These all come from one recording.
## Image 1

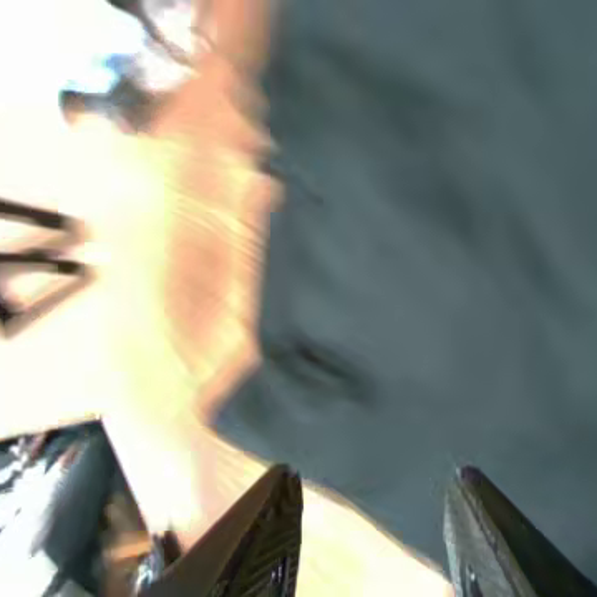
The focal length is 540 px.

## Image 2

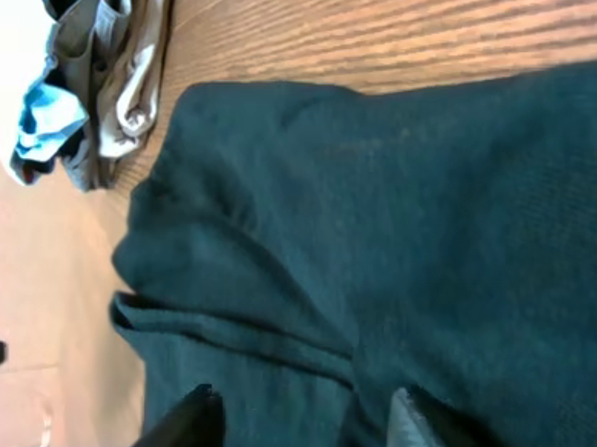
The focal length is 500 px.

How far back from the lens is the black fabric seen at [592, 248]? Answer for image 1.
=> 174 mm
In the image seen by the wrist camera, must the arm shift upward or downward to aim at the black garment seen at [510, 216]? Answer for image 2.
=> Up
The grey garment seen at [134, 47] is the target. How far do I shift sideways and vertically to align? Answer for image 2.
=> Left: 145 mm / up: 37 mm
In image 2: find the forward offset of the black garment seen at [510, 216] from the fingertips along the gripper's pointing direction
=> 17 mm
